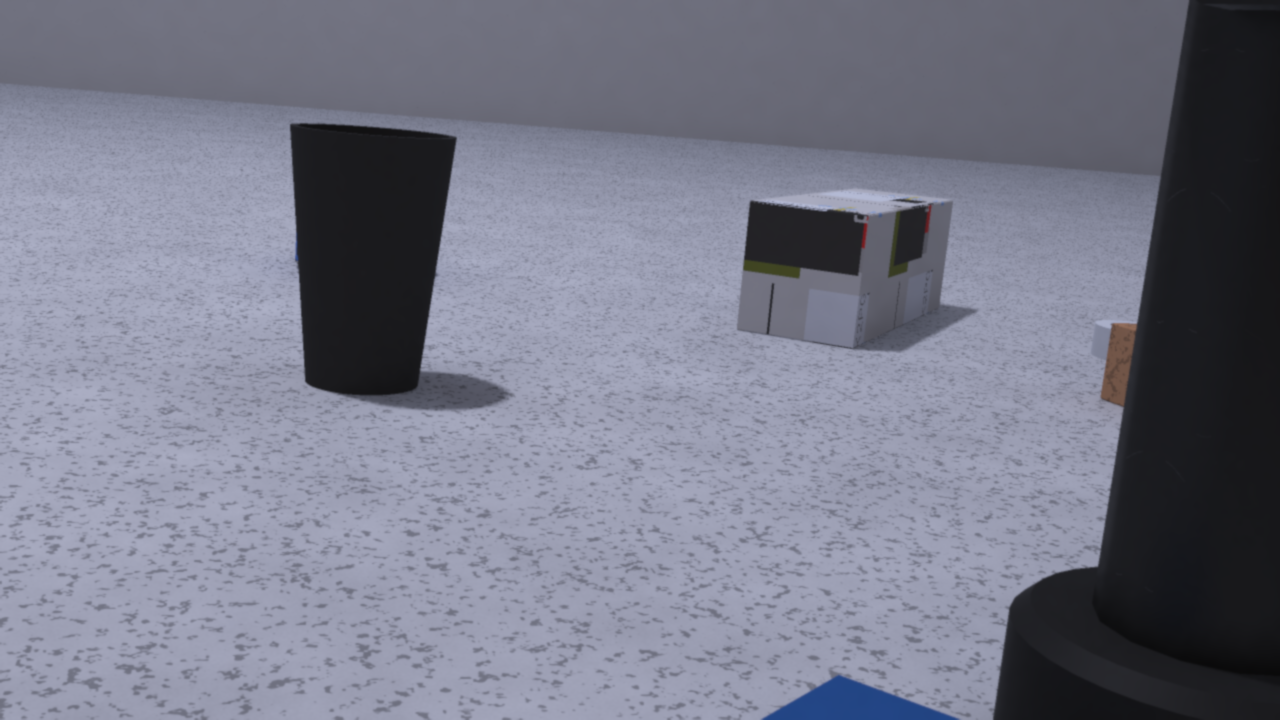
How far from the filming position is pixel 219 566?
381 millimetres

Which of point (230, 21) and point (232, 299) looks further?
point (230, 21)

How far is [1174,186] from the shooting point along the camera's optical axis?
0.917ft

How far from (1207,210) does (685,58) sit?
130.08 inches

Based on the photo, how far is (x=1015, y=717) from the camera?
11.73 inches

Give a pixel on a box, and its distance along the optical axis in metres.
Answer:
(842, 264), 0.787 metres

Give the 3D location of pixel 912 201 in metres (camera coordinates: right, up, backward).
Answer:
(0.179, 0.104, -0.913)

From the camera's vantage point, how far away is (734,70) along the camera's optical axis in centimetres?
352.7

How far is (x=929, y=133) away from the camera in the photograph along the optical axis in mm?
3676

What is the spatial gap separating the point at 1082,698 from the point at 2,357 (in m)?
0.484

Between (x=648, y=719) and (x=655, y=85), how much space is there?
327.1 centimetres

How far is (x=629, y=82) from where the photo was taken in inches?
136.85

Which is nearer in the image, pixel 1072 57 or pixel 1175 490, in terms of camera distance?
pixel 1175 490

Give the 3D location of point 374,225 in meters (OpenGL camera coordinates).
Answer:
(-0.107, 0.054, -0.564)

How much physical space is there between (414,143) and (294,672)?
28.8cm

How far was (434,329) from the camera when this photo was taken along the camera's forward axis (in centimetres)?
74.1

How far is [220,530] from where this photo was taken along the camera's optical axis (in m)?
0.408

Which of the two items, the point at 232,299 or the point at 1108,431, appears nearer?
the point at 1108,431
